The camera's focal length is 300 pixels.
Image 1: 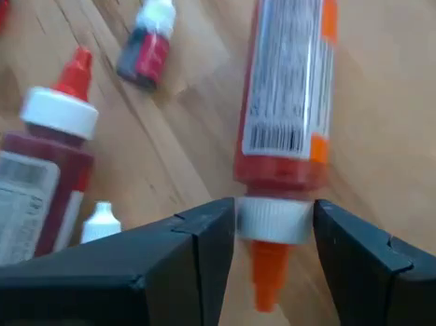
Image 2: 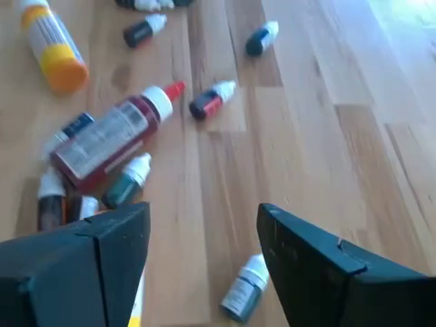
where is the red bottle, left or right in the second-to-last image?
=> right
